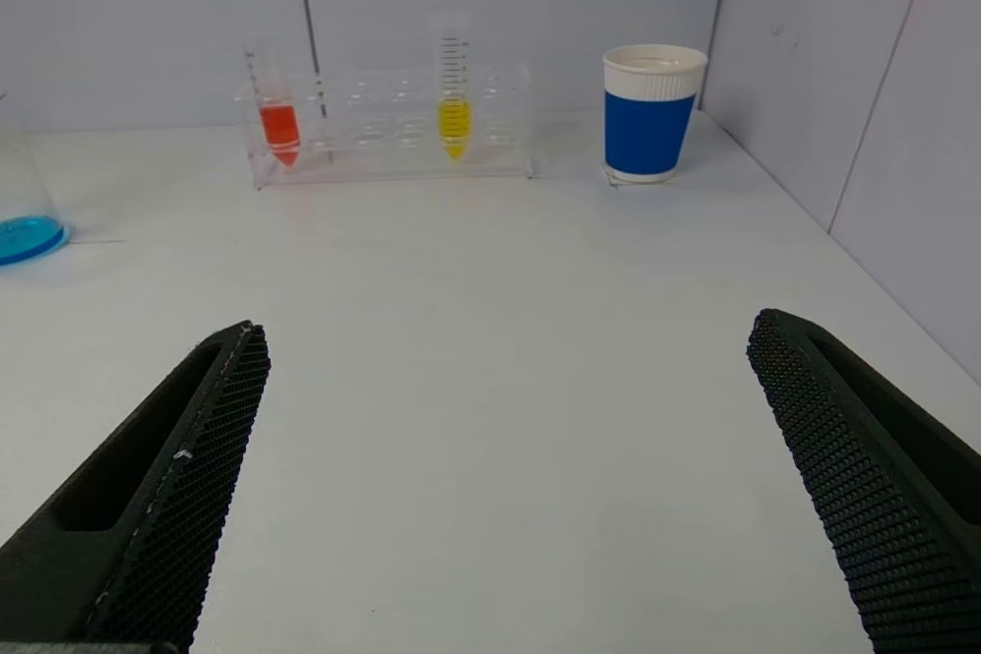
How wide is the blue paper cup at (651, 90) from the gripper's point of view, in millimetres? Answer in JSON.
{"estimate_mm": 63}
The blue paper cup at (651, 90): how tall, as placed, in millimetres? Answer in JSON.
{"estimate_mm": 90}
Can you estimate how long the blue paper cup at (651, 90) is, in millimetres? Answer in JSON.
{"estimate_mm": 108}
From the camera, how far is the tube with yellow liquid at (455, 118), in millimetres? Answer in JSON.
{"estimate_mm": 517}
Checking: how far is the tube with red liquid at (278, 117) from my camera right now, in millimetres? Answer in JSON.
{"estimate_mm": 523}
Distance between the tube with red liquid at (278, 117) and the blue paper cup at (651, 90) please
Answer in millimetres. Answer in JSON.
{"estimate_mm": 294}
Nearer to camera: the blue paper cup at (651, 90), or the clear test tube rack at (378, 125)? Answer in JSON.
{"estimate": "blue paper cup"}
